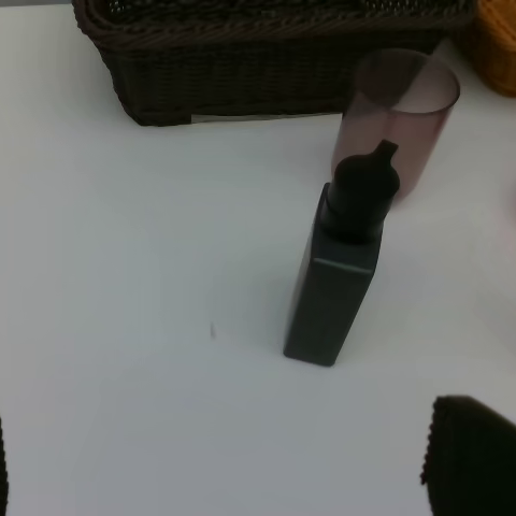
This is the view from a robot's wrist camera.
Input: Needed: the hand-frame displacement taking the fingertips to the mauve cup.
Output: Right: 0.145 m, up: 0.001 m, forward: 0.370 m.
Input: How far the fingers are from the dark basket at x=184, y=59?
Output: 0.387 m.
